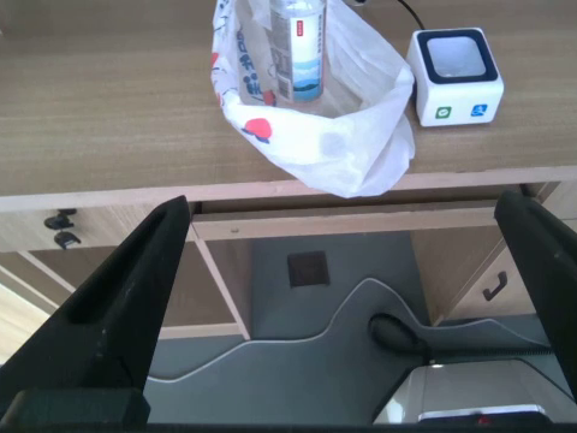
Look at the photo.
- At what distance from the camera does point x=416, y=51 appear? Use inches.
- I'd estimate 18.8 inches.
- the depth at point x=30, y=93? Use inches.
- Roughly 21.4 inches.
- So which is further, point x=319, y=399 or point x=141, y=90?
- Point x=319, y=399 is the more distant one.
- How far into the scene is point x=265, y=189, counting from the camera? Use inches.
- It's about 17.9 inches away.
